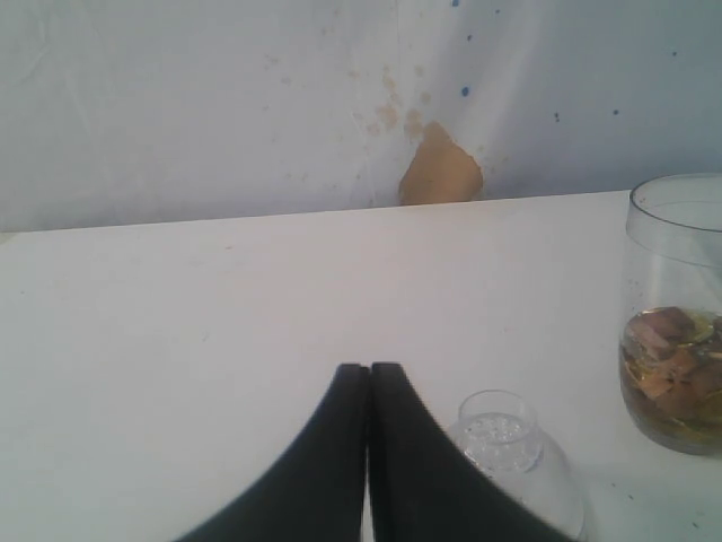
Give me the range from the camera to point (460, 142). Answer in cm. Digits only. 67.3
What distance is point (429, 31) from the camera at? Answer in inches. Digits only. 23.8
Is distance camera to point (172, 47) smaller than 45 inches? Yes.
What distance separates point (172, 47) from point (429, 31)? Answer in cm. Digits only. 28.7
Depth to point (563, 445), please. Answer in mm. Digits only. 348
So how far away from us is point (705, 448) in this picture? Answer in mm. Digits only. 327
